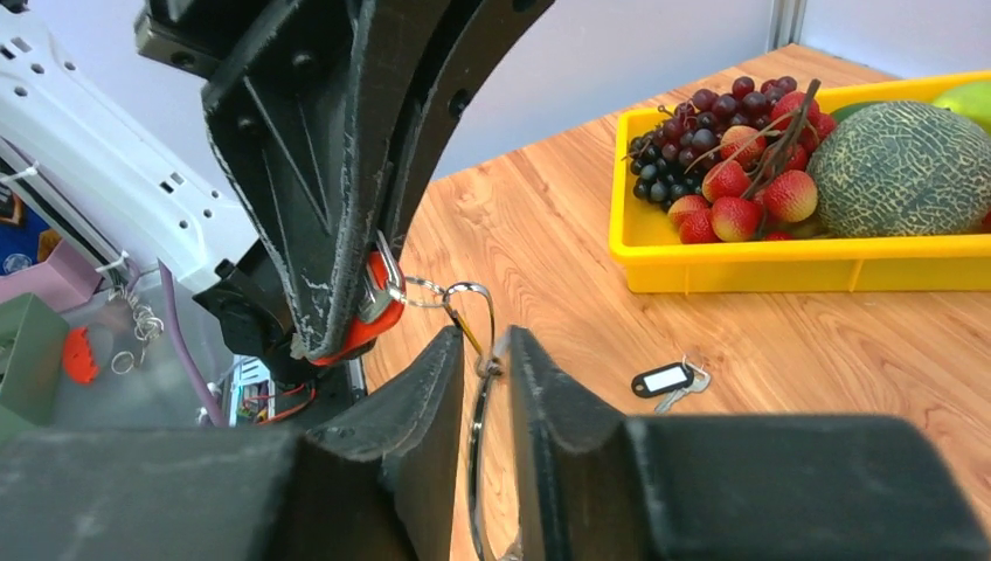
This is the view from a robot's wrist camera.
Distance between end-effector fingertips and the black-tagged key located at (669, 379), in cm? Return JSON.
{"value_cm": 28.5}
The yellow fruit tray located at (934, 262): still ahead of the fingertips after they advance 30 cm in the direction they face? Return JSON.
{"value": false}
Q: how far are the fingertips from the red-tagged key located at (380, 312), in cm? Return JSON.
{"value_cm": 2.9}
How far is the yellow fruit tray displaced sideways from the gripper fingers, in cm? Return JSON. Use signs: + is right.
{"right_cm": 33.1}
